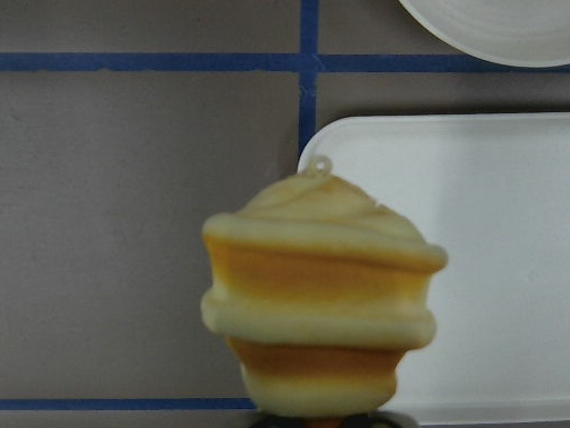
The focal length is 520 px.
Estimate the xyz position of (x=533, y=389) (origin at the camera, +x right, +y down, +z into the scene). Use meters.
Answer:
(0.180, 0.127, 0.379)

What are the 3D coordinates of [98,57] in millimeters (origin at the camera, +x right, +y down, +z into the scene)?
(-105, -88, 287)

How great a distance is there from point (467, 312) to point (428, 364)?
0.154ft

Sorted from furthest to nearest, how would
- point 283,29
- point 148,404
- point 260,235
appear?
point 148,404
point 283,29
point 260,235

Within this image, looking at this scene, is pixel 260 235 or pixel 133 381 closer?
pixel 260 235

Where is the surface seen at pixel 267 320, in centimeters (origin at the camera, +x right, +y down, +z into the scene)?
(-0.4, 2.5, 12.1)

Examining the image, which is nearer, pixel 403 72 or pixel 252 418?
pixel 252 418

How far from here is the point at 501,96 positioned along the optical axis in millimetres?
303

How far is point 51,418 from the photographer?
37.7 cm

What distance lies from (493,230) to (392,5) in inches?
6.04

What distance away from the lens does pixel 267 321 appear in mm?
121

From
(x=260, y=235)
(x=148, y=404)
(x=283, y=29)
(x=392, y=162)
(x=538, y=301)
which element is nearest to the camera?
(x=260, y=235)

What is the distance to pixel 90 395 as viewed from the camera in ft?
1.215

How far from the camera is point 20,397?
369 millimetres

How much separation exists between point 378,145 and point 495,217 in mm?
90

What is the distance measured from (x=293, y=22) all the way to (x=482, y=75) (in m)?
0.113

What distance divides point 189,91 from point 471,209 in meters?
0.187

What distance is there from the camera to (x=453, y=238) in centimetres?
33.3

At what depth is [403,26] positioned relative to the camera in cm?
28.8

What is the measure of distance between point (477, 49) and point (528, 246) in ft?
0.454

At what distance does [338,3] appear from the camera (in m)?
0.282

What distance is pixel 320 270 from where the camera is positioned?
0.400ft

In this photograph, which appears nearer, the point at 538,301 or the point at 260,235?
the point at 260,235
